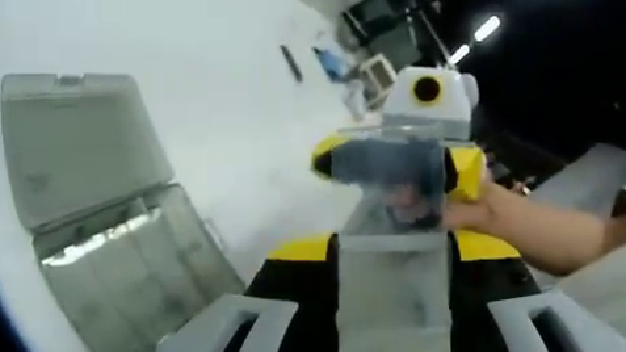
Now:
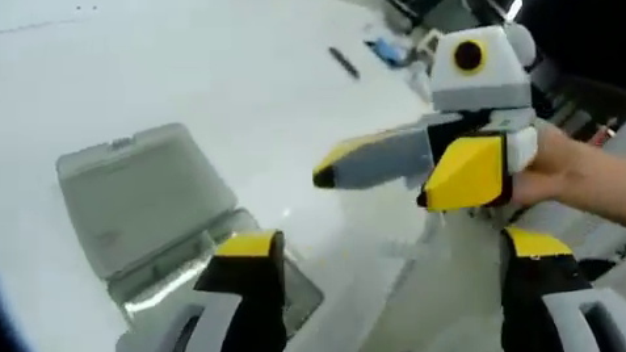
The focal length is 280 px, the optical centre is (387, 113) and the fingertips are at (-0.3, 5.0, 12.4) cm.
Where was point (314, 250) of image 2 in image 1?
[239, 241]
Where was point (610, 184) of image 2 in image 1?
[529, 228]
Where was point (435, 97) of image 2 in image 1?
[386, 119]
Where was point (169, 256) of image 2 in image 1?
[97, 219]
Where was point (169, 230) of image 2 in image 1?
[102, 190]
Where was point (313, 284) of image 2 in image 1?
[236, 274]
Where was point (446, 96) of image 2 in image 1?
[398, 120]
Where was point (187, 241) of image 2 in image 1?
[117, 206]
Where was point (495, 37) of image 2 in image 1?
[452, 79]
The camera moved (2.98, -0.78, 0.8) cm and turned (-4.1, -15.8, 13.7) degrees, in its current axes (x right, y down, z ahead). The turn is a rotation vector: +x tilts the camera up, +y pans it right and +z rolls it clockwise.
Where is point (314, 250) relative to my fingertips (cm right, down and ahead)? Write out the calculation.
Match in image 1: (239, 241)
Lens distortion: too large to triangulate
Estimated depth ≈ 29.6 cm
Right of the camera ≈ -8.8 cm
Down from the camera ≈ 16.2 cm
Offset = (right, down, depth) − fingertips = (-8.8, 16.2, 29.6) − (-0.3, 5.0, 12.4) = (-8.5, 11.2, 17.2) cm
Between the fingers? no
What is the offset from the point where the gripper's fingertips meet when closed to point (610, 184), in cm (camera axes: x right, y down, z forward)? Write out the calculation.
Match in image 1: (529, 228)
Lens distortion: too large to triangulate
Estimated depth ≈ 21.3 cm
Right of the camera ≈ 23.0 cm
Down from the camera ≈ 7.3 cm
Offset = (right, down, depth) − fingertips = (23.0, 7.3, 21.3) − (-0.3, 5.0, 12.4) = (23.3, 2.3, 8.9) cm
Between the fingers? no
